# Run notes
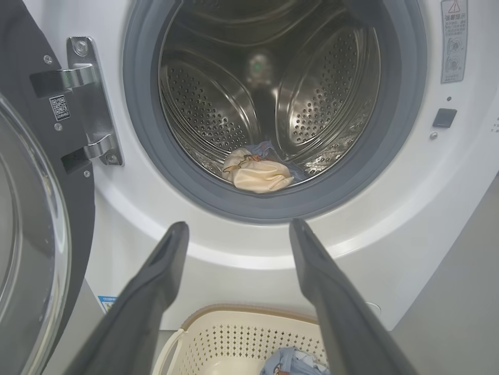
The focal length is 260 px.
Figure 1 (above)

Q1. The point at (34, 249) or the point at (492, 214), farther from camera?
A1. point at (492, 214)

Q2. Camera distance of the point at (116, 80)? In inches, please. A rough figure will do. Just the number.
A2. 10

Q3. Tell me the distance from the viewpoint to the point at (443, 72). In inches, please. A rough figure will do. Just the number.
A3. 10

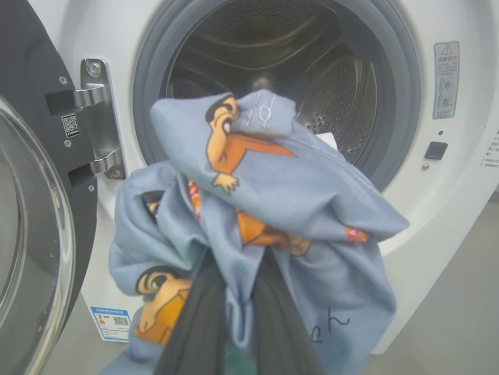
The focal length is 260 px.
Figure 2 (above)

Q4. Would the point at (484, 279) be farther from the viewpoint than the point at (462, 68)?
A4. Yep

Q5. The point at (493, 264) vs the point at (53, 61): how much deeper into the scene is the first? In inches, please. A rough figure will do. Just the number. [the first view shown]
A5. 20

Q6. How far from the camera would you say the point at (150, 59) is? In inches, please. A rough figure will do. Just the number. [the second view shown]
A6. 10

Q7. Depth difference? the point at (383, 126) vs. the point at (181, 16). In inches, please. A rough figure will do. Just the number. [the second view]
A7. 3

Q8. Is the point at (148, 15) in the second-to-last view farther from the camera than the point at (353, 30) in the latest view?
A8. Nope

